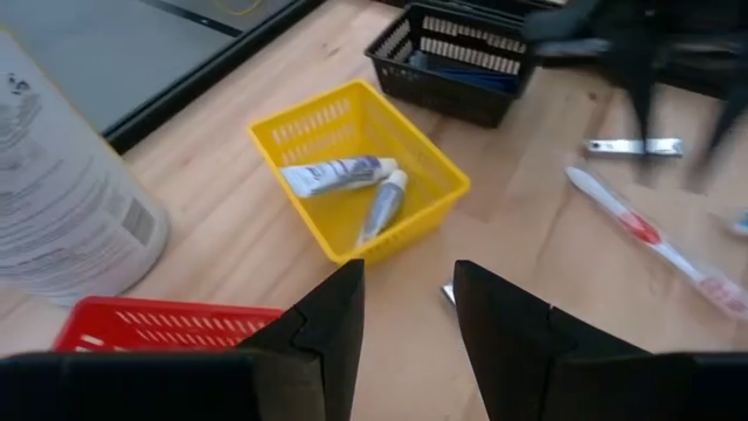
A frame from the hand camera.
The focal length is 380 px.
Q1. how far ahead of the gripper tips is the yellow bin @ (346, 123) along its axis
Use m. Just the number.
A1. 0.264

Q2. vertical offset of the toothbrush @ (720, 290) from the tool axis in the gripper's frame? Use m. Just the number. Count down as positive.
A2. 0.082

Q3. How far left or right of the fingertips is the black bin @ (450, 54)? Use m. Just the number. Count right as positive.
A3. 0.072

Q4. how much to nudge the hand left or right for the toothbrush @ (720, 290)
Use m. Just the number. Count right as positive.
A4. 0.225

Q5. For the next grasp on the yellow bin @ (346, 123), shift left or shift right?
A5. left

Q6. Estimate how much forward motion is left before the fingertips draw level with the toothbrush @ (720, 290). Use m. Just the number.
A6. 0.128

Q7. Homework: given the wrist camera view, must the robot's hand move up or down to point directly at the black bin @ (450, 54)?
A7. up

